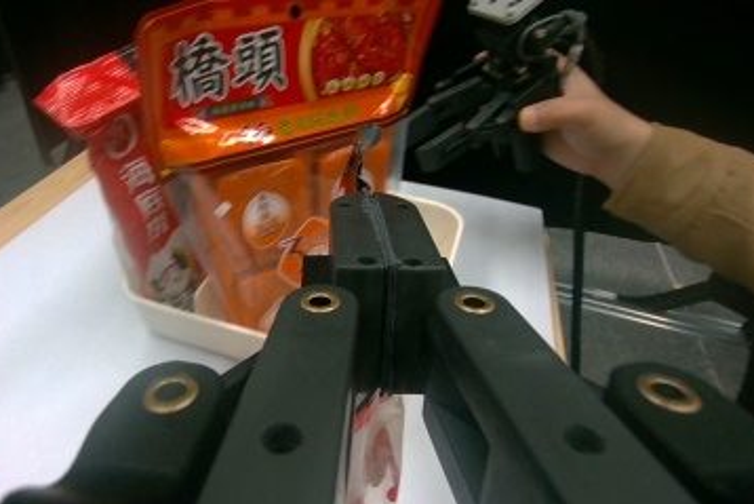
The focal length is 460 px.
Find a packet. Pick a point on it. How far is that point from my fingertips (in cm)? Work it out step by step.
Where the fingertips would meet: at (358, 233), depth ≈ 10.8 cm
Packet: at (89, 100), depth ≈ 24.1 cm
Ahead = object depth - fingertip depth = 24.1 - 10.8 = 13.3 cm
Right of the fingertips ≈ -13.7 cm
Down from the fingertips ≈ -7.7 cm
Distance = √(ahead² + right² + down²) = √(13.3² + (-13.7)² + (-7.7)²) = 20.6 cm
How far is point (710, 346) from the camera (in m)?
1.270
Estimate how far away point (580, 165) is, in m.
0.419
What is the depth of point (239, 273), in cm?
30.1
